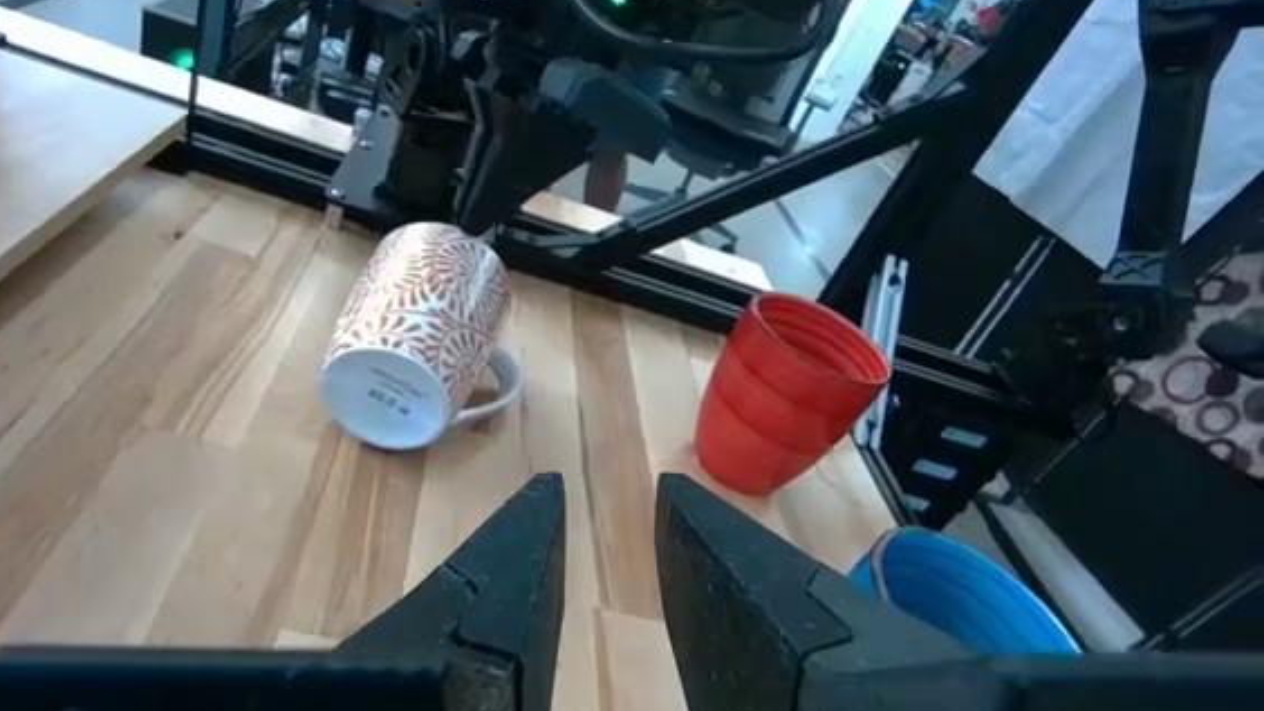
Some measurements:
> To move the view from the patterned mug seen at <415, 351> over to the red mug seen at <803, 371>, should the frame pan left or right?
Right.
> Suppose the red mug seen at <803, 371> gets towed away from the patterned mug seen at <415, 351>. Which side of the red mug seen at <803, 371> is at the front, right or left?
Right.
> Dragging the blue mug seen at <922, 573> to the left in the image: toward the centre or away from the centre?
Toward the centre.
> A crop window starts centred on the image; to move it farther from the blue mug seen at <922, 573>, should it slide left or right?
Left.
